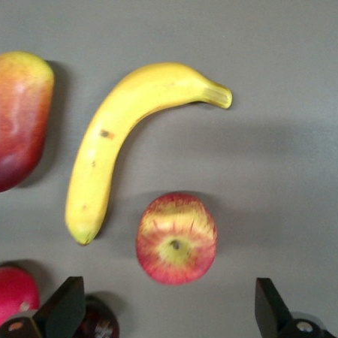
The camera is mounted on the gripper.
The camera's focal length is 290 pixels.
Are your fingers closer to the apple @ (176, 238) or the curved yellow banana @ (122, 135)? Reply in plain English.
Looks like the apple.
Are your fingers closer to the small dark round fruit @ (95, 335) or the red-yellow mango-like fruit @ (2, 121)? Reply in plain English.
Looks like the small dark round fruit.
